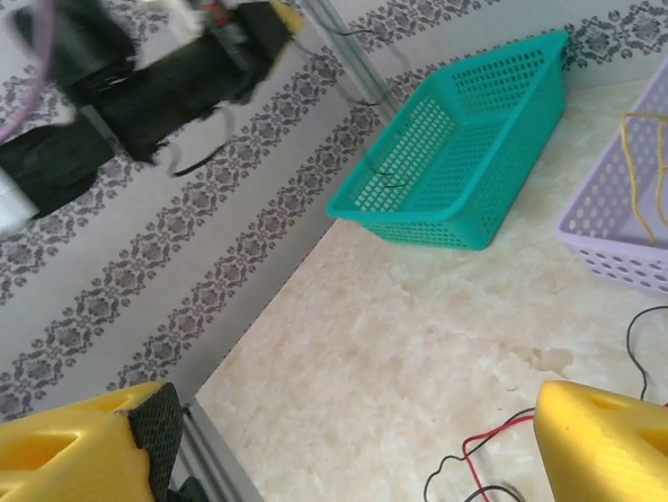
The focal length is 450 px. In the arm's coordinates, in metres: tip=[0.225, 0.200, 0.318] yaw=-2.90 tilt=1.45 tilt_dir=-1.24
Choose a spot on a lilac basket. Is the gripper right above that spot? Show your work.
Lilac basket: at (598, 228)
Where the gripper would land: below the picture
Gap right in the picture ≈ 0.105 m
Gap up in the picture ≈ 0.301 m
Picture right, in the arm's axes = (cos(yaw), sin(yaw)) = (cos(-2.90), sin(-2.90)) = (-0.971, -0.239)
Picture up, in the arm's axes = (-sin(yaw), cos(yaw)) = (0.239, -0.971)
Move = gap right × picture right + gap up × picture up = 0.105 × (-0.971, -0.239) + 0.301 × (0.239, -0.971) = (-0.030, -0.317) m
Goal = tip + move = (0.225, 0.200) + (-0.030, -0.317) = (0.195, -0.117) m
Distance to move = √((-0.030)² + (-0.317)²) = 0.318 m
Lined up (within 0.02 m)? 0.318 ≥ 0.02, so no
